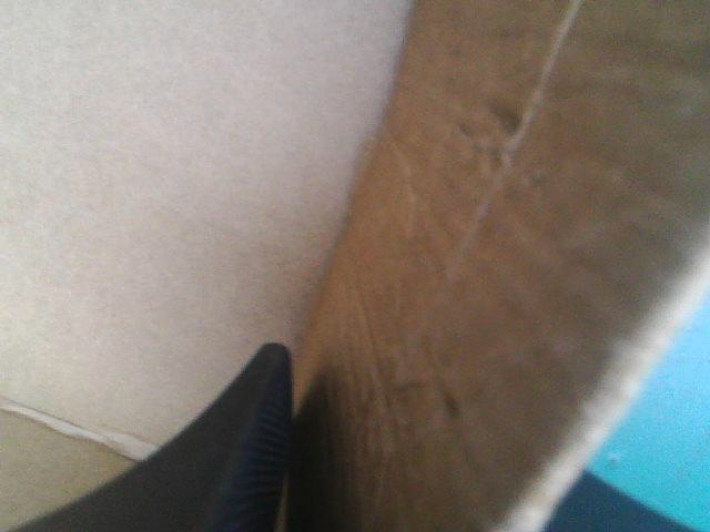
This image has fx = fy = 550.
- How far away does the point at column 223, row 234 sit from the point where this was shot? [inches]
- about 5.9 in
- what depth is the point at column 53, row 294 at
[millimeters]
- about 157 mm
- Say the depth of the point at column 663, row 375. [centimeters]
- about 15.5 cm
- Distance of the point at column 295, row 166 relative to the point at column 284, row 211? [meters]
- about 0.012 m
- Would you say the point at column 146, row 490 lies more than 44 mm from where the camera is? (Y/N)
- Y
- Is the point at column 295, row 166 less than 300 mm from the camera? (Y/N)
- Y
